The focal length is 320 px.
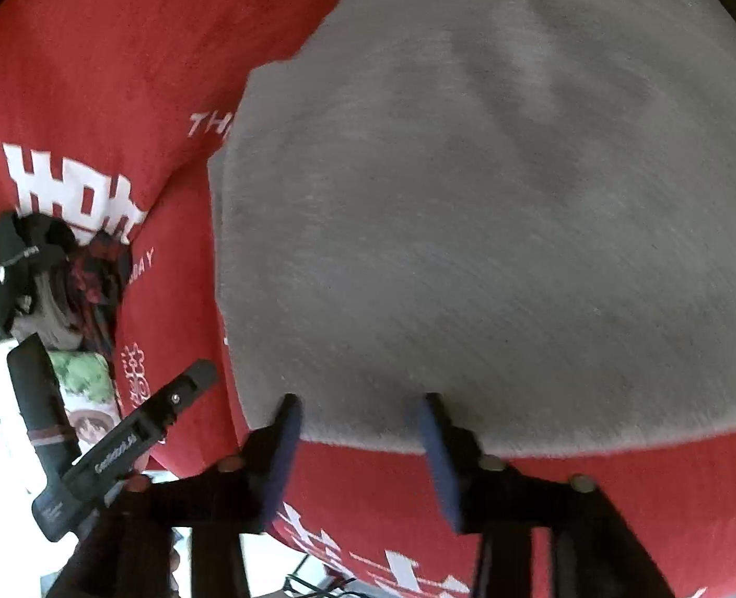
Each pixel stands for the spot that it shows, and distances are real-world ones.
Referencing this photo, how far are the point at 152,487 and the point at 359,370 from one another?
0.329 ft

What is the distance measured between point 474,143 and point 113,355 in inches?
29.72

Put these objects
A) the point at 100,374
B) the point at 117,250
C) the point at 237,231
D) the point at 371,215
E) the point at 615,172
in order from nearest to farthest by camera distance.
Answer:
the point at 615,172 < the point at 371,215 < the point at 237,231 < the point at 117,250 < the point at 100,374

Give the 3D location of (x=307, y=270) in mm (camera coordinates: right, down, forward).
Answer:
(-30, -15, 159)

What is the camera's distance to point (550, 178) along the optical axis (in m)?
0.097

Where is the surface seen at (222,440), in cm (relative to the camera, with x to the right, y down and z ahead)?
(-15.8, 15.1, 29.8)

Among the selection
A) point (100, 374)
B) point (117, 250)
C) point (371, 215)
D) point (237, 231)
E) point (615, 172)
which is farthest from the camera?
point (100, 374)

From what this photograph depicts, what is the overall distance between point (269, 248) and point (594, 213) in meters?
0.160

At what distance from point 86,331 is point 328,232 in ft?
2.166

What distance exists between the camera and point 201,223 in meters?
0.310

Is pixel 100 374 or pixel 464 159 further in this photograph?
pixel 100 374

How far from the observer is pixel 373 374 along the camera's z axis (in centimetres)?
14.0

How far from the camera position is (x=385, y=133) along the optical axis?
0.444 ft

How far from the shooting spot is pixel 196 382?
16.2cm

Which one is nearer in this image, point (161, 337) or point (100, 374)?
point (161, 337)

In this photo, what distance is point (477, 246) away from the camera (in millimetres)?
114

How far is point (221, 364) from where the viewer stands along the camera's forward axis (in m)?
0.293

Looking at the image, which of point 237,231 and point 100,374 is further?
point 100,374

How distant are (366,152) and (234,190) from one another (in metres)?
0.105

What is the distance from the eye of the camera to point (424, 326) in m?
0.126

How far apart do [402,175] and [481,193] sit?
0.036 m

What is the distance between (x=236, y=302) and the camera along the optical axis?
192 millimetres

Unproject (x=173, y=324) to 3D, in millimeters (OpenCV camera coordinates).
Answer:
(-232, 27, 331)
